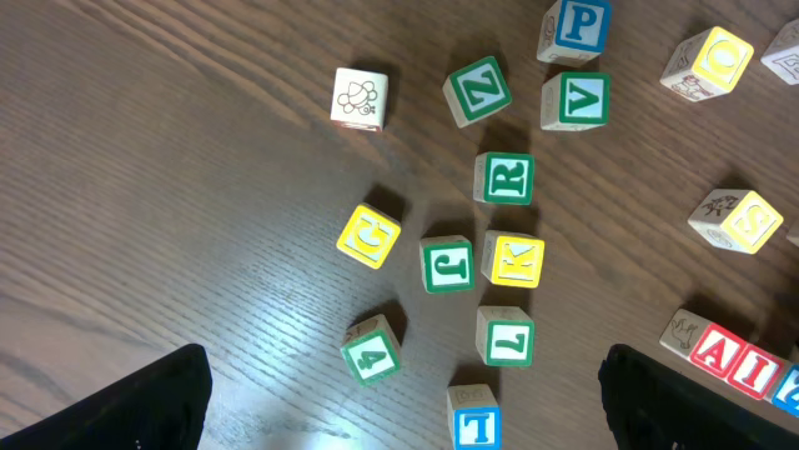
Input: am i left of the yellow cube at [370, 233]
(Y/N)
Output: N
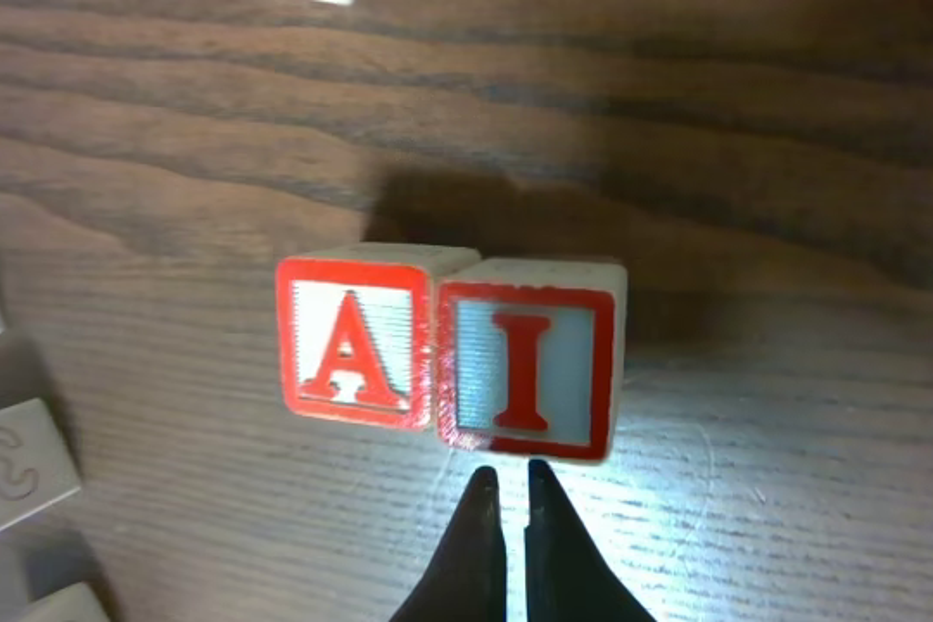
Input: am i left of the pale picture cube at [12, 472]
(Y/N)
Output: N
